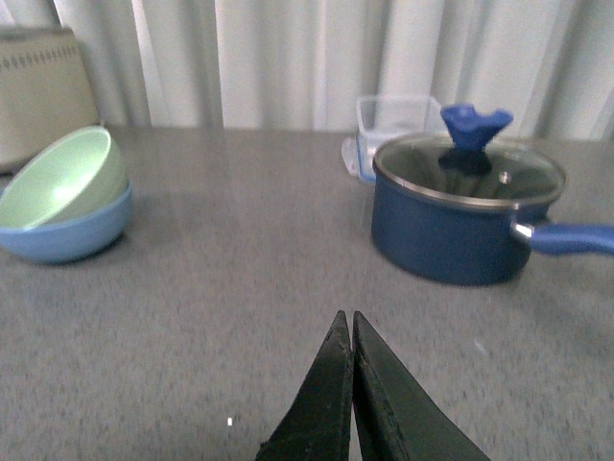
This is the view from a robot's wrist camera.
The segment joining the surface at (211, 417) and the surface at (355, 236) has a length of 24.0 centimeters.
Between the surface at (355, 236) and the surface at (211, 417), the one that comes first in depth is the surface at (211, 417).
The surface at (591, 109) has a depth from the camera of 68.2 centimeters.
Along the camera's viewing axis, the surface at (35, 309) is 32.0 centimeters out.
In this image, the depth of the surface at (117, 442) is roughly 22.6 centimeters.
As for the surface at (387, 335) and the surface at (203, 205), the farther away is the surface at (203, 205).
